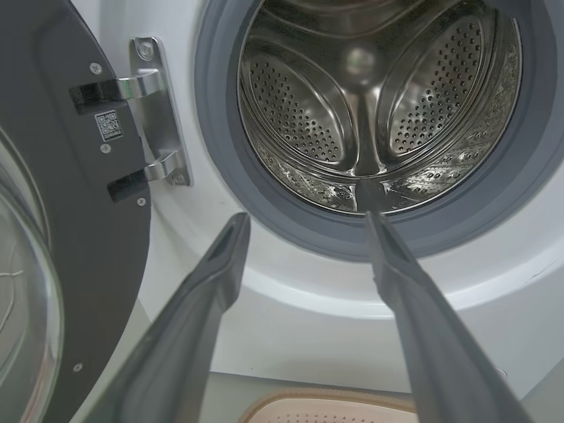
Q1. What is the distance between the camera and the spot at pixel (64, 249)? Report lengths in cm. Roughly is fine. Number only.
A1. 24

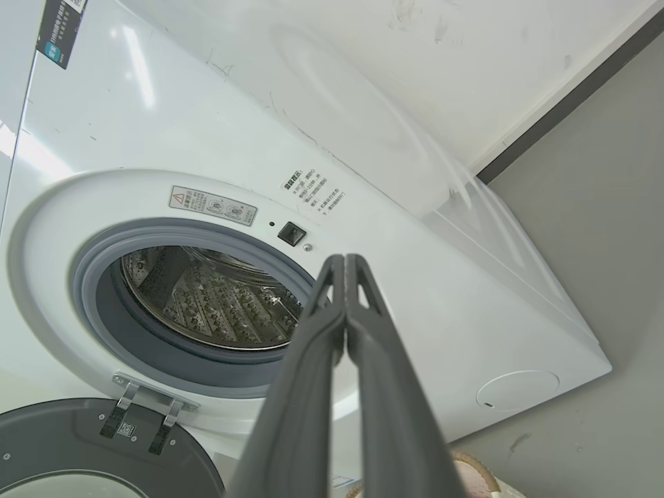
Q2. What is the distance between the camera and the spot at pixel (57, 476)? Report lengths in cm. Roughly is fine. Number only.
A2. 46

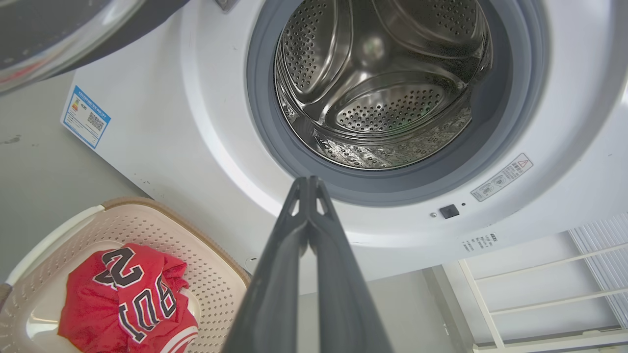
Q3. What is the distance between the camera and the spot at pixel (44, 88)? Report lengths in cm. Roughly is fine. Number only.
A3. 42

